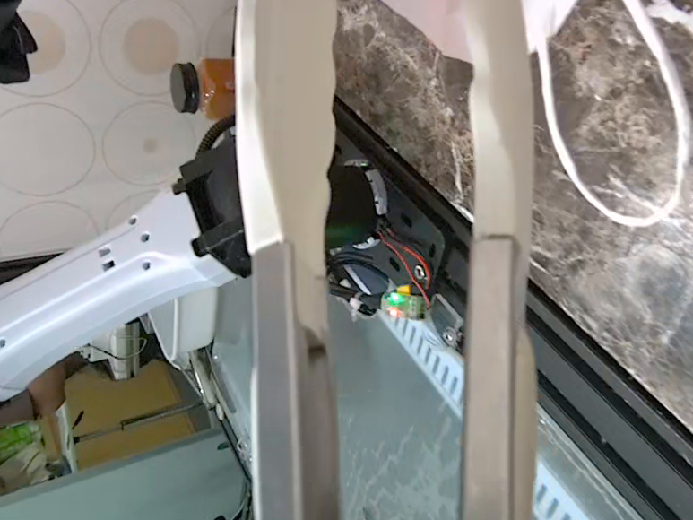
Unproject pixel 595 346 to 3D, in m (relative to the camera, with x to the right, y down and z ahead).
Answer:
(0.149, 0.048, 0.345)

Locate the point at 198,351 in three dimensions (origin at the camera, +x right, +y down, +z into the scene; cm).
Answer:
(-22.5, 13.4, 96.6)

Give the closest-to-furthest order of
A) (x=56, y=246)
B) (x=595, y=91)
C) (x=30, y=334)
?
1. (x=595, y=91)
2. (x=30, y=334)
3. (x=56, y=246)

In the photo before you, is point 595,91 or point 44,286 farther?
point 44,286

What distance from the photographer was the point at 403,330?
0.497 m

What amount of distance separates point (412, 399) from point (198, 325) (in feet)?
1.548

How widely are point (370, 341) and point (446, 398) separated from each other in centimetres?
10.6

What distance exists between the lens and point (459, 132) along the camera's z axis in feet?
1.359

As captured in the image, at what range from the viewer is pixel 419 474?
508 mm

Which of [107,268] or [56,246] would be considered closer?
[107,268]

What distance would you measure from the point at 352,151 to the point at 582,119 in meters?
0.225

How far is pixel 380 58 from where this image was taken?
48.0cm

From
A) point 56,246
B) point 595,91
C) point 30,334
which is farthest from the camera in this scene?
point 56,246

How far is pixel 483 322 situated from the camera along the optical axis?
8.8cm

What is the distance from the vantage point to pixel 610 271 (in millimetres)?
326

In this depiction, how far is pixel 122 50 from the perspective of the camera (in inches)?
25.87

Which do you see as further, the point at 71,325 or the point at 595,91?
the point at 71,325

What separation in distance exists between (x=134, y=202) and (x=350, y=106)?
35.7 cm

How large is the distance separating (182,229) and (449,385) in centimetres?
22.2

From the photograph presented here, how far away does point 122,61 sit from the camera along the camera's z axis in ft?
2.176

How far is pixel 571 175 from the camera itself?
0.339m

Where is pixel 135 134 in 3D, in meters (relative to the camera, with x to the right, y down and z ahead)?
(-0.237, -0.134, 0.719)
